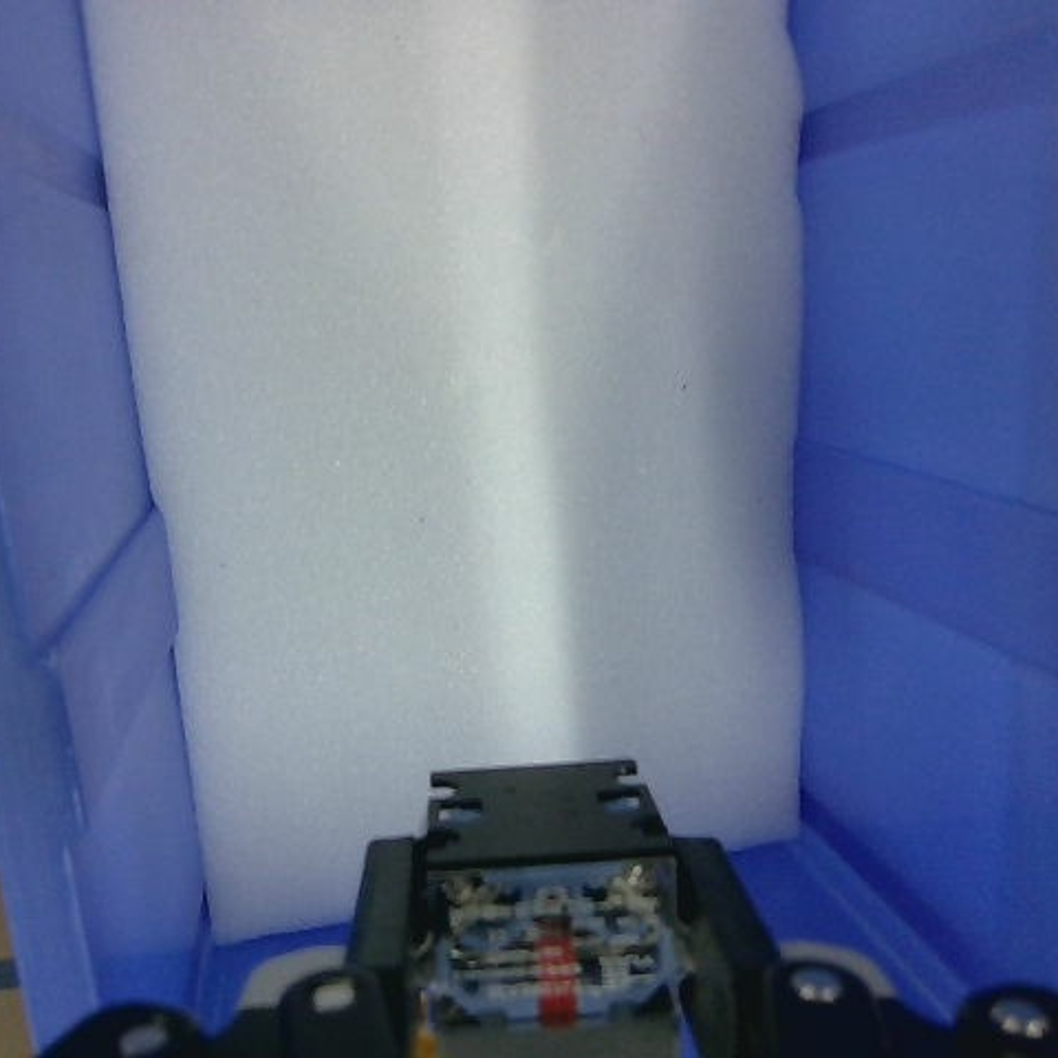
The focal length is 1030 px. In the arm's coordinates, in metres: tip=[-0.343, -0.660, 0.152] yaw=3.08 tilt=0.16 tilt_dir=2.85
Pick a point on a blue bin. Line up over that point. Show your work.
Blue bin: at (984, 446)
Where the gripper would land: (542, 898)
Error right in the picture: about 0.102 m
Error up in the picture: about 0.065 m
Picture right, in the arm's axes = (cos(yaw), sin(yaw)) = (cos(3.08), sin(3.08)) = (-0.998, 0.062)
Picture up, in the arm's axes = (-sin(yaw), cos(yaw)) = (-0.062, -0.998)
Move = error right * picture right + error up * picture up = 0.102 * (-0.998, 0.062) + 0.065 * (-0.062, -0.998) = (-0.106, -0.059) m
Goal = tip + move = (-0.343, -0.660) + (-0.106, -0.059) = (-0.449, -0.719) m
Length of the move = sqrt((-0.106)^2 + (-0.059)^2) = 0.121 m
Lined up to begin with (within 0.02 m)? 0.121 >= 0.02, so no
